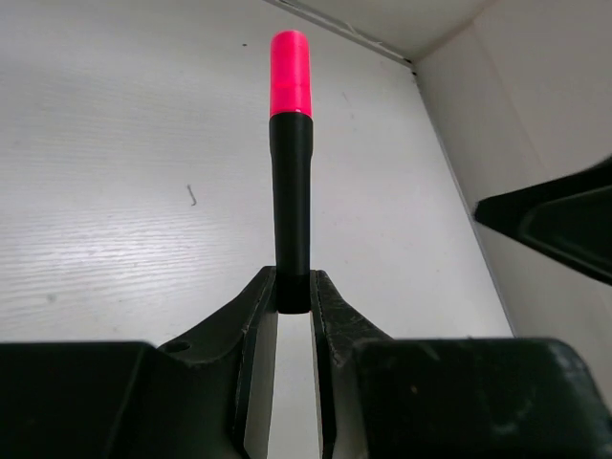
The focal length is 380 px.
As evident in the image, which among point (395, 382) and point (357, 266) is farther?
point (357, 266)

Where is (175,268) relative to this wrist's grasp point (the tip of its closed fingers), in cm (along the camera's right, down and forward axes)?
(-9.4, 0.9, 12.9)

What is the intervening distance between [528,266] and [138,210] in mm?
673

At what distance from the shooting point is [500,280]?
0.719 m

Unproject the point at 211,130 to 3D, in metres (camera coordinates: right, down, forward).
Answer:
(-0.090, -0.097, 0.346)

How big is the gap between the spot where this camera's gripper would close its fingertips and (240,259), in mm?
178

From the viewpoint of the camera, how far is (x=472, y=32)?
2.328 ft

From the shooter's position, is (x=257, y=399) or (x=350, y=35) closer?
(x=257, y=399)

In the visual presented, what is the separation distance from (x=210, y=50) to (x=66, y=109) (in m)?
0.170

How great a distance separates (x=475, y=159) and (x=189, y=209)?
61.4 centimetres

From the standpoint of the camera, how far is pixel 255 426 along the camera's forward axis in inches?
3.27

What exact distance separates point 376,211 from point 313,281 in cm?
37.1

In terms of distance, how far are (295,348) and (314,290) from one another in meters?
0.227

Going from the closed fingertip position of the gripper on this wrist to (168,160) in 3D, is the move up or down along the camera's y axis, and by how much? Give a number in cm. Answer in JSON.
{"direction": "up", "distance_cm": 7.7}

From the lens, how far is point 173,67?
0.341 meters

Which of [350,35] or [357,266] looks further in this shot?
[350,35]

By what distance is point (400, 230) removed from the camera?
1.668 feet

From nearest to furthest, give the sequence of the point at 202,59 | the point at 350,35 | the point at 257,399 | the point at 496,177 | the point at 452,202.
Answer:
1. the point at 257,399
2. the point at 202,59
3. the point at 350,35
4. the point at 452,202
5. the point at 496,177

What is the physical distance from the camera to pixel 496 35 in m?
0.680

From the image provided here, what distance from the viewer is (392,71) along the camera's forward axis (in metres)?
0.672

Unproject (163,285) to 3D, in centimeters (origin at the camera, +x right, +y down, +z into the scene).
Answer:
(-10.4, 3.6, 26.9)

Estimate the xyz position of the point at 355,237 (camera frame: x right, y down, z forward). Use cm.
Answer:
(5.4, 0.3, 43.6)

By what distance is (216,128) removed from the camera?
35.0 cm

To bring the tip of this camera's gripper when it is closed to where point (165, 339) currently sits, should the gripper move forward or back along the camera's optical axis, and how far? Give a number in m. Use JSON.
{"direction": "forward", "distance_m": 0.108}

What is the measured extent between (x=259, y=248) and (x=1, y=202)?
0.184 meters

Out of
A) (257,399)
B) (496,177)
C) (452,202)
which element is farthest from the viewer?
(496,177)

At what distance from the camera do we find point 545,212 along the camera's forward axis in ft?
0.490
